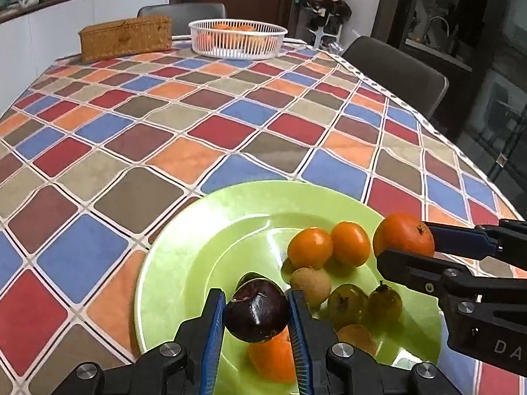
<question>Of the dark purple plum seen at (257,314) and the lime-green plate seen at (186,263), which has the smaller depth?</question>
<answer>The dark purple plum</answer>
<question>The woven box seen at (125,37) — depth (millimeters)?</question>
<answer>548 mm</answer>
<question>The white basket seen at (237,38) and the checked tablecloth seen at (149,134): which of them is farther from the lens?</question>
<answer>The white basket</answer>
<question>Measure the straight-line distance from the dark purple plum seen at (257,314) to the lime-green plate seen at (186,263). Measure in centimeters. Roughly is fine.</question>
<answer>10 cm</answer>
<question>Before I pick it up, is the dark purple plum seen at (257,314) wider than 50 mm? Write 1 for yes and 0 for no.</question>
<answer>0</answer>
